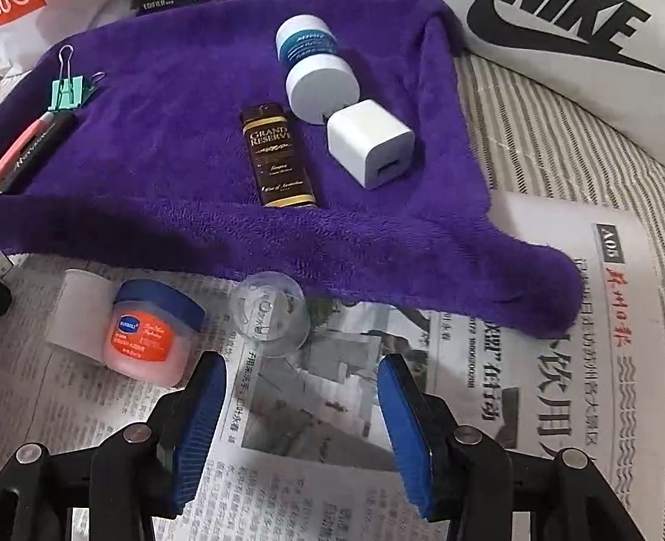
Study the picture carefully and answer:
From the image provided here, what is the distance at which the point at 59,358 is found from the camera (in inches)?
5.23

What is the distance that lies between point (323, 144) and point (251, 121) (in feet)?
0.127

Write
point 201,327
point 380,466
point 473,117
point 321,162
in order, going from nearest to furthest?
1. point 380,466
2. point 201,327
3. point 321,162
4. point 473,117

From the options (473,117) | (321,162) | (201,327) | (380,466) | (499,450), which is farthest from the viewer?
(473,117)

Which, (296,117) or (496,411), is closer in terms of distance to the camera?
(496,411)

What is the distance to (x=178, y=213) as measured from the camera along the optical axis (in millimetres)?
120

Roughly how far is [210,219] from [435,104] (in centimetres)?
11.3

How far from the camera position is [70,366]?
0.131 meters

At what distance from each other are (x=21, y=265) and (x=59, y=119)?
11.6 cm

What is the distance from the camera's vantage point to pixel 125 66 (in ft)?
0.805

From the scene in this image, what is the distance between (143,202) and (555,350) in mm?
166

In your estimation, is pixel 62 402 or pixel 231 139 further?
pixel 231 139

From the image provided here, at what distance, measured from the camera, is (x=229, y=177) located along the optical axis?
172 millimetres

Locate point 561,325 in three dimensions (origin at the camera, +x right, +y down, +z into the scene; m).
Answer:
(0.089, 0.021, 0.125)

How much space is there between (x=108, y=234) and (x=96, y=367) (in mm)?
56

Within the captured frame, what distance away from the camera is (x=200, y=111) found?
0.661 feet

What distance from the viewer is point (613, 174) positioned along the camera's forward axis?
0.177 metres

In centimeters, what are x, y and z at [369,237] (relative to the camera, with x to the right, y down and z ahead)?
(1.1, -1.0, 11.4)

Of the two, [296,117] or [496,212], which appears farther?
[296,117]

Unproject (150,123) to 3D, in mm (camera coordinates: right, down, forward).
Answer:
(-111, -91, 201)

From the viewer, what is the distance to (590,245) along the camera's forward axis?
0.144 m

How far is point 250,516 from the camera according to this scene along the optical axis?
104 millimetres

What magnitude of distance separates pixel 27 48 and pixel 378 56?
0.393 metres
